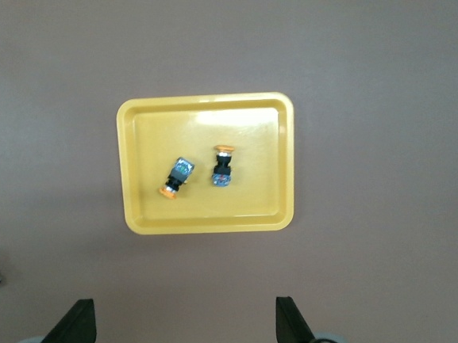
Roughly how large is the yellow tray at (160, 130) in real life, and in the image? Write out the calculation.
Actual size ≈ 33.1 cm
Opposite edges: (121, 166), (293, 160)
Apparent size = sqrt((293 - 121)^2 + (166 - 160)^2) = 172 px
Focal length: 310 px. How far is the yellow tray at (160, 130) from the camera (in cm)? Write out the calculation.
Distance from the camera = focal length * actual size / apparent size = 310 * 33.1 / 172 = 59.7 cm
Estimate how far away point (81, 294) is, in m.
0.676
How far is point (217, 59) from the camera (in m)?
0.580
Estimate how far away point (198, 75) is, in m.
0.586
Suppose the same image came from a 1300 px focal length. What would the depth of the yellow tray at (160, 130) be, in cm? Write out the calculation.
Distance from the camera = focal length * actual size / apparent size = 1300 * 33.1 / 172 = 250.2 cm
